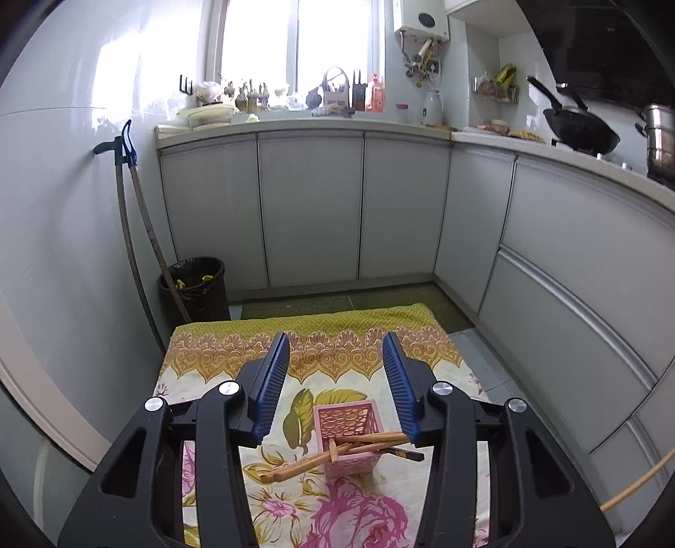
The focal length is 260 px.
At what distance from the camera does the pink perforated holder at (x=356, y=463) appear?
The distance from the camera to the pink perforated holder at (x=356, y=463) comes out to 24.9 cm.
At what distance from the camera does the spot at (x=427, y=413) appear?
The distance from the camera to the spot at (x=427, y=413) comes out to 7.0 cm.
At what distance from the camera does the spot at (x=267, y=91) appear?
The distance from the camera to the spot at (x=267, y=91) comes out to 120.1 cm.
At what distance from the camera does the spot at (x=417, y=261) appear?
The distance from the camera to the spot at (x=417, y=261) comes out to 122.9 cm.
At what distance from the camera does the spot at (x=351, y=104) appear?
The distance from the camera to the spot at (x=351, y=104) comes out to 125.1 cm.
